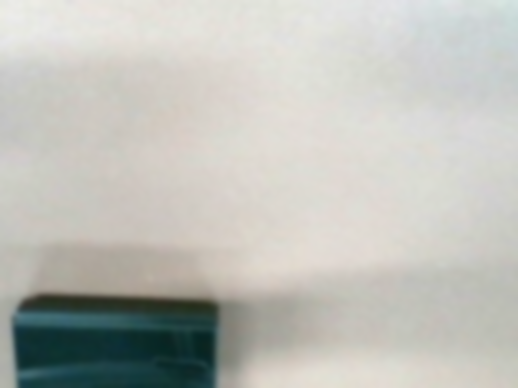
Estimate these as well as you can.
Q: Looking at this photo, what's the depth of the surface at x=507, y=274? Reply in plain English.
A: Depth: 0.223 metres.
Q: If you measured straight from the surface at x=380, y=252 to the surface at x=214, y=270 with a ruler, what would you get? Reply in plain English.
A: approx 0.058 metres
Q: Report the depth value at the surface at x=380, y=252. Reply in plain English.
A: Roughly 0.219 metres from the viewpoint.
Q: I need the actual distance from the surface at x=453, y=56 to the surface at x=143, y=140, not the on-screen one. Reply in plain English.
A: Looks like 0.103 metres.
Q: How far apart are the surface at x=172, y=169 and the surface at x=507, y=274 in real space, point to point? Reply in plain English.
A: Somewhere around 0.122 metres.
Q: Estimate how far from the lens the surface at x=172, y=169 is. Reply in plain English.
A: 0.208 metres or so.
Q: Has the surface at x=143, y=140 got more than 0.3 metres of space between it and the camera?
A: nope
